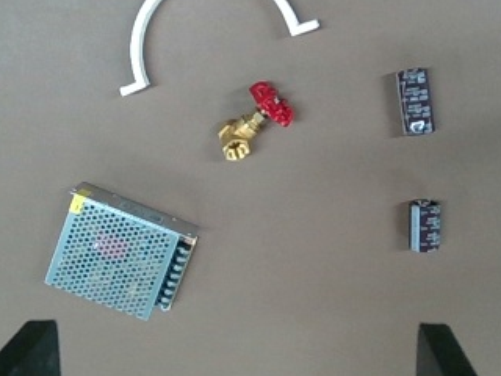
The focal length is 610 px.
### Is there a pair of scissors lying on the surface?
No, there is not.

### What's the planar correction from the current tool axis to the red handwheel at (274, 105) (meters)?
right by 0.009 metres / up by 0.047 metres

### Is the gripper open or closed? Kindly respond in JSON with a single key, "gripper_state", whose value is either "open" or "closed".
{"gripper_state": "open"}

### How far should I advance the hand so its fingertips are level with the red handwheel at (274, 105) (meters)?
0.403 metres

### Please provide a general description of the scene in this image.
Several hardware and electronic parts are spread out on a plain greyish-brown surface. They include a perforated metal power supply, a brass valve with a red handle, two dark cylindrical capacitors and a white curved piece at the top edge. Two dark gripper fingers are visible at the lower corners.

